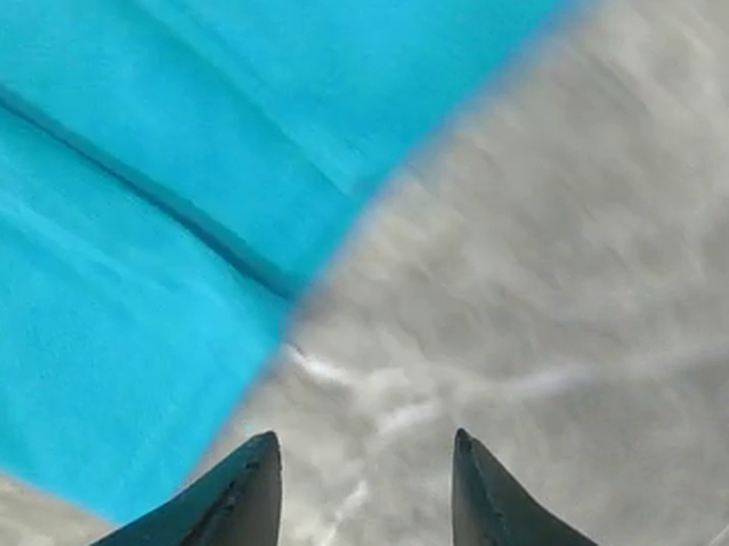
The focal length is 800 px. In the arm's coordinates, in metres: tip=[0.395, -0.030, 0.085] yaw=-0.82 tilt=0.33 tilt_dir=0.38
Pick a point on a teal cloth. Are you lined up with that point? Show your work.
Teal cloth: pixel (61, 124)
Going straight down, the gripper lands at: (340, 282)
Offset right in the image ~ -0.060 m
Offset up in the image ~ 0.045 m
Image right, in the arm's axes = (cos(yaw), sin(yaw)) = (cos(-0.82), sin(-0.82)) = (0.682, -0.731)
Image up, in the arm's axes = (-sin(yaw), cos(yaw)) = (0.731, 0.682)
Move = offset right * image right + offset up * image up = -0.060 * (0.682, -0.731) + 0.045 * (0.731, 0.682) = (-0.008, 0.075) m
Target = tip + move = (0.395, -0.030) + (-0.008, 0.075) = (0.387, 0.045) m
Length of the move = sqrt((-0.008)**2 + 0.075**2) = 0.075 m
Lined up (within 0.02 m)? 0.075 >= 0.02, so no
